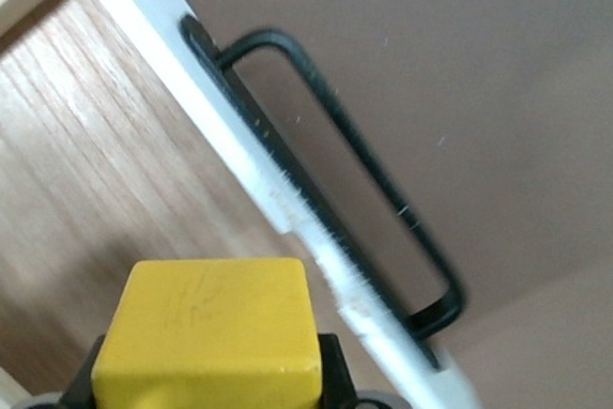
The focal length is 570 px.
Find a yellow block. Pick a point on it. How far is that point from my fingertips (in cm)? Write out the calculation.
Where the fingertips would meet: at (217, 360), depth ~ 16.4 cm
Yellow block: at (207, 374), depth ~ 12.3 cm
Ahead = object depth - fingertip depth = 12.3 - 16.4 = -4.1 cm
Right of the fingertips ~ 0.1 cm
Down from the fingertips ~ -1.2 cm
Total distance = sqrt(ahead**2 + right**2 + down**2) = sqrt((-4.1)**2 + 0.1**2 + (-1.2)**2) = 4.3 cm
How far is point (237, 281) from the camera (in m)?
0.157
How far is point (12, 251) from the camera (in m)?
0.291
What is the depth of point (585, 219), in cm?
39.8
